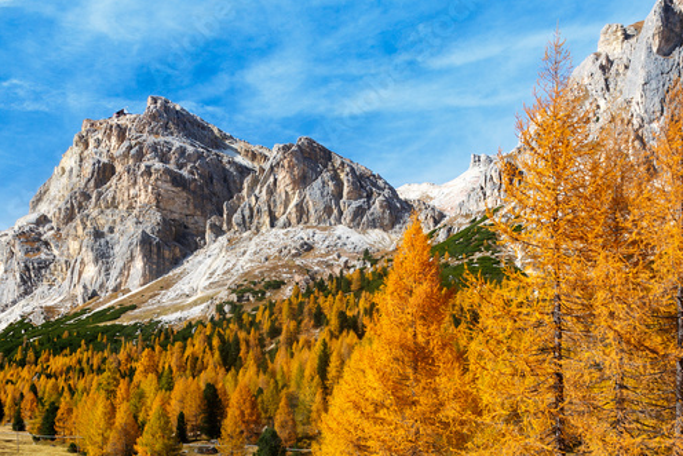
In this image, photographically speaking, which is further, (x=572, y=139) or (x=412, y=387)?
(x=412, y=387)

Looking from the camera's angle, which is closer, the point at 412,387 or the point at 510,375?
the point at 510,375

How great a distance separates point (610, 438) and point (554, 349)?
114 inches

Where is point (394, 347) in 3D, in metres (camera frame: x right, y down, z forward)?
(2.24, 5.24, 26.60)

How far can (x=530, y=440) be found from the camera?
17557 millimetres

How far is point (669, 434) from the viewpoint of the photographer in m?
17.8

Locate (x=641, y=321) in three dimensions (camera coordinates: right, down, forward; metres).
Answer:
(8.37, 2.71, 17.84)

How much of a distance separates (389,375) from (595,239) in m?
10.7

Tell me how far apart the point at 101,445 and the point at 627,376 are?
59.7 metres

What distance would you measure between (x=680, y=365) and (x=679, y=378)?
356 millimetres

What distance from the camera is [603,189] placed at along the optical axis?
19.4 metres

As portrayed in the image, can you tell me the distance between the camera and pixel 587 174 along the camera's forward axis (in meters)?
19.2

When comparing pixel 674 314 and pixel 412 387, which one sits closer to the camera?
pixel 674 314

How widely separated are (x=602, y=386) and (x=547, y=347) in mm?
1883

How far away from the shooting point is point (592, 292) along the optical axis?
18602 millimetres

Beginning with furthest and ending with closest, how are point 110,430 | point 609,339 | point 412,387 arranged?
1. point 110,430
2. point 412,387
3. point 609,339

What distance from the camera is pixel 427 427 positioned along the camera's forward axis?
996 inches

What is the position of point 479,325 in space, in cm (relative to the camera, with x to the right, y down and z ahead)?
(416, 304, 1897)

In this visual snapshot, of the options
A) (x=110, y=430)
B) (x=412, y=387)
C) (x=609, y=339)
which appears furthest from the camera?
(x=110, y=430)

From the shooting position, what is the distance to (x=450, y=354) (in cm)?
2636

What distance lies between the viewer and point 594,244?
1864 centimetres

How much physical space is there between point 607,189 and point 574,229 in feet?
6.24

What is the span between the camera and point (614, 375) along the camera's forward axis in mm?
17859
